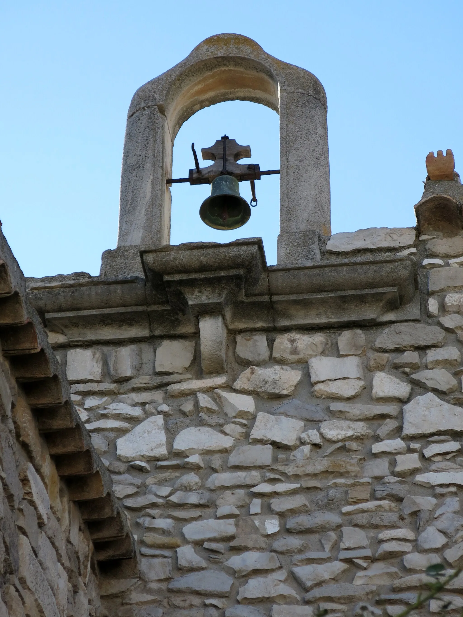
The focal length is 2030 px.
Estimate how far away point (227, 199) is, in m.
11.250
